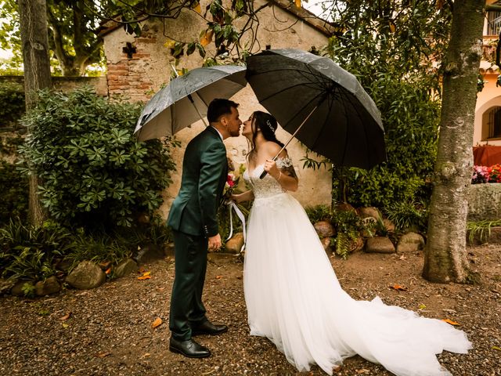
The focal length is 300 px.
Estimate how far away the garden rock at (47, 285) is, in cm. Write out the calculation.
Edges: (34, 292), (60, 283)
Real span: about 36.5 cm
Span in the image = sqrt((60 - 34)^2 + (292 - 283)^2) = 28 px
Distance = focal length * real span / span in the image = 300 * 36.5 / 28 = 391.1 cm
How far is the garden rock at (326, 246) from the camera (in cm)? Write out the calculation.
Edges: (327, 237), (327, 254)
Real span: about 30.4 cm
Span in the image = 254 - 237 = 17 px
Distance = focal length * real span / span in the image = 300 * 30.4 / 17 = 536.5 cm
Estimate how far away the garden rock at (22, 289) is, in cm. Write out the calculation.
Edges: (11, 288), (34, 288)
Real span: about 31.0 cm
Span in the image = 34 - 11 = 23 px
Distance = focal length * real span / span in the image = 300 * 31.0 / 23 = 404.3 cm
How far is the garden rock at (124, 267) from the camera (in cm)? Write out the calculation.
Edges: (114, 275), (136, 261)
Real span: about 39.0 cm
Span in the image = sqrt((136 - 114)^2 + (275 - 261)^2) = 26 px
Distance = focal length * real span / span in the image = 300 * 39.0 / 26 = 450.0 cm
